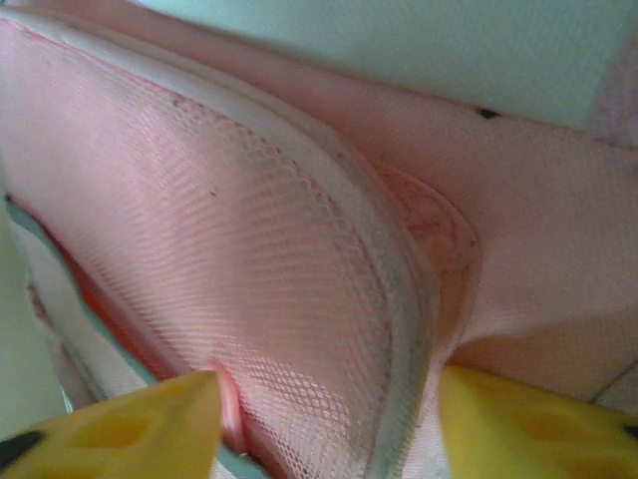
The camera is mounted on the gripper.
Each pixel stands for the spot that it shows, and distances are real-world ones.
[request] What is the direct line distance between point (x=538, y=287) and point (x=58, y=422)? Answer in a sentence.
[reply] The distance is about 85mm.
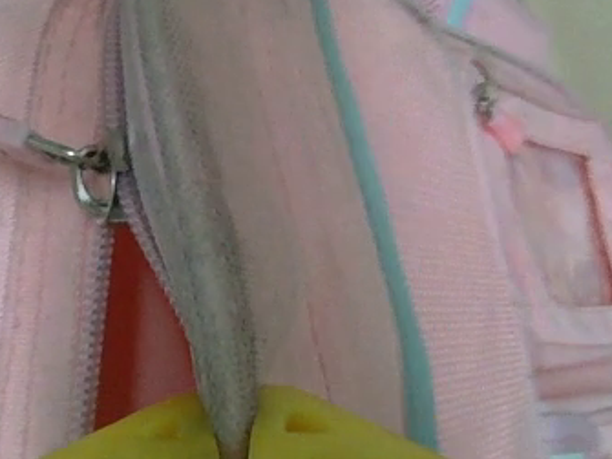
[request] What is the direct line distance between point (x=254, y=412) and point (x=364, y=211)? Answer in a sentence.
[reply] The distance is about 74mm.
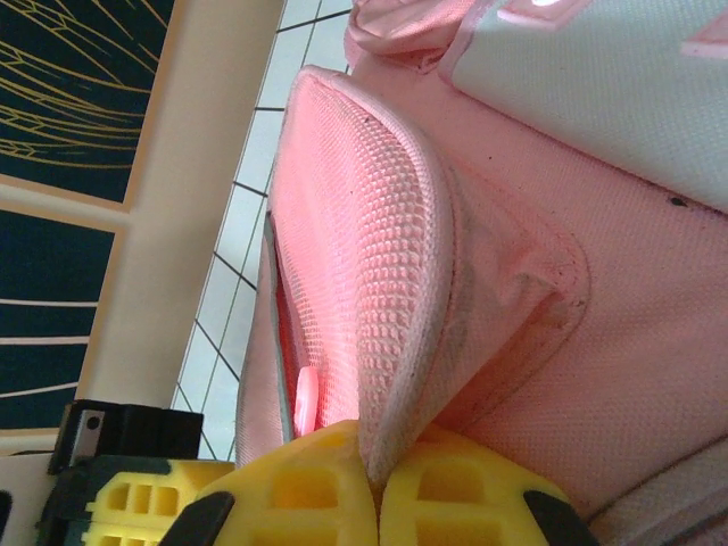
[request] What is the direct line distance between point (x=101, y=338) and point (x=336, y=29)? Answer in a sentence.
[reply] The distance is about 529mm.
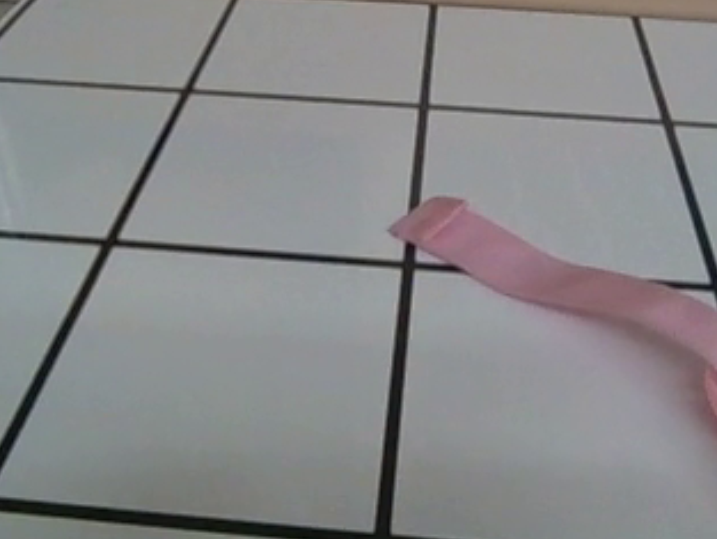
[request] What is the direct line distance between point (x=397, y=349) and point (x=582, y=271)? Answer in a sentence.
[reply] The distance is about 67mm.
